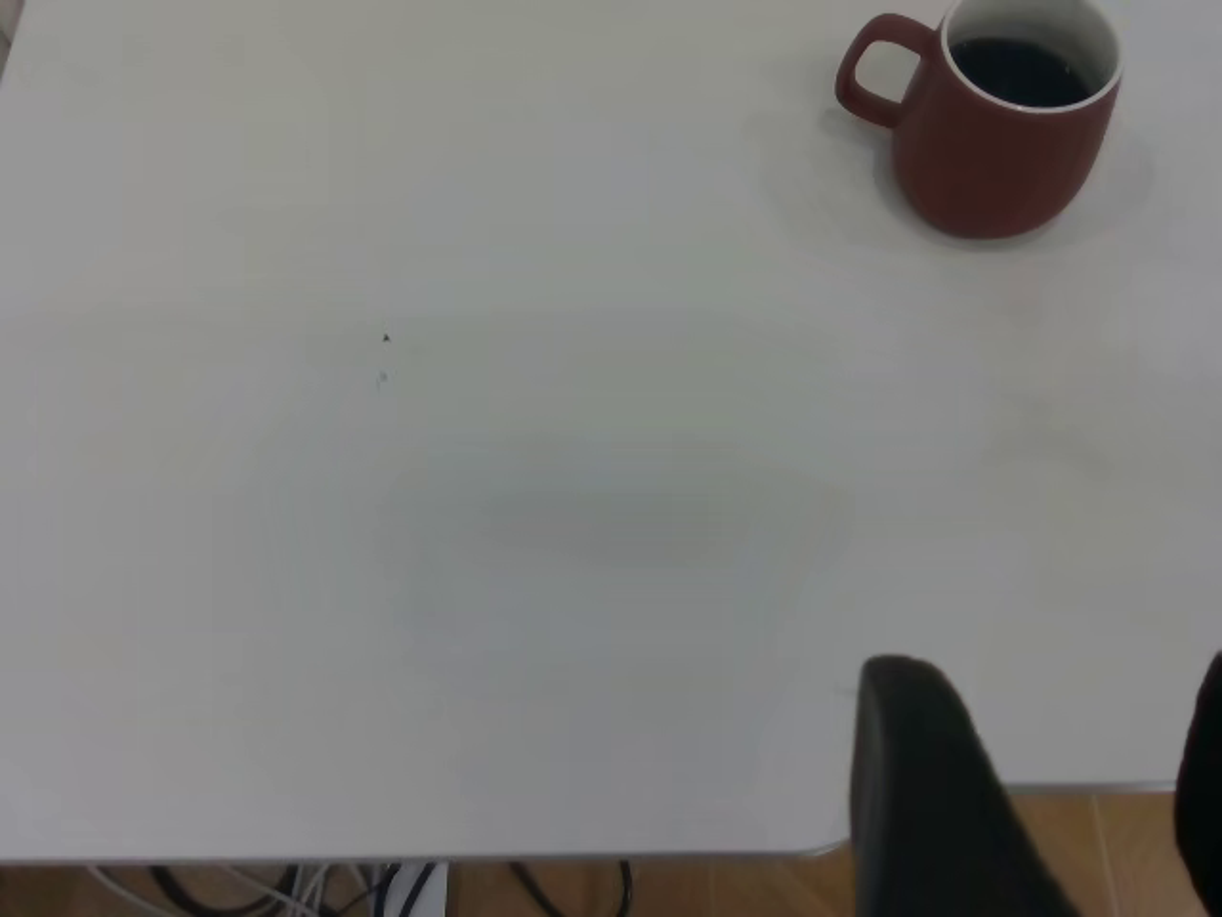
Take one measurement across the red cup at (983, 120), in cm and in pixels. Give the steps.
Real size: about 12.2 cm
Opposite edges: (863, 120), (1110, 120)
Apparent size = 1110 - 863 = 247 px
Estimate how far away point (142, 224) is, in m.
0.59
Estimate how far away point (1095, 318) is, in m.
0.55
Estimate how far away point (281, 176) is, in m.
0.60
